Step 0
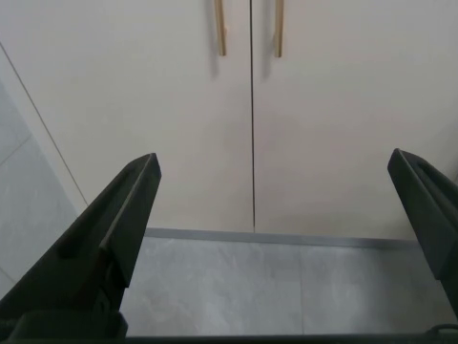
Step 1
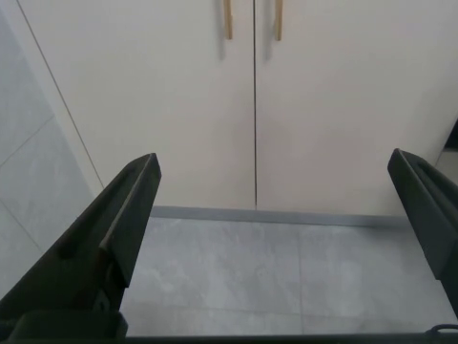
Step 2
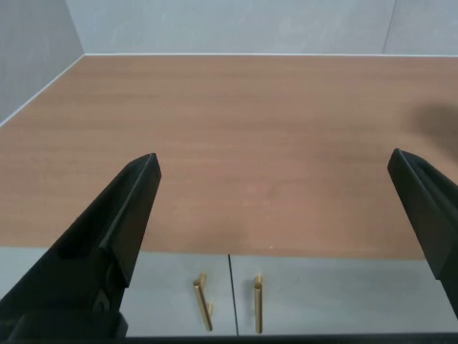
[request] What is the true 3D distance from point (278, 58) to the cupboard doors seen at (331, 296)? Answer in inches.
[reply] approx. 24.0 inches
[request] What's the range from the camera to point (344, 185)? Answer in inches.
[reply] approx. 16.5 inches
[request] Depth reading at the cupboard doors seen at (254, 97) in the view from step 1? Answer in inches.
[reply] approx. 24.9 inches
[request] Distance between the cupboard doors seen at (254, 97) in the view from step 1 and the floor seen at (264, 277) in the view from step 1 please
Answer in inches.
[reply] approx. 19.2 inches
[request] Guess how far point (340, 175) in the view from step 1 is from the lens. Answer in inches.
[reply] approx. 29.4 inches
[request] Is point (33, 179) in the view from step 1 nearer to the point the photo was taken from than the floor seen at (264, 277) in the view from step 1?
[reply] yes
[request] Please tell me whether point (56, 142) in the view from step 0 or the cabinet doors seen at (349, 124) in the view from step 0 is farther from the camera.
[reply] point (56, 142) in the view from step 0
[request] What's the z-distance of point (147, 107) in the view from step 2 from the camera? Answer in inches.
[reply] approx. 24.0 inches
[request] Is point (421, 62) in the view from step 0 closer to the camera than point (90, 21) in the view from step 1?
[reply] yes
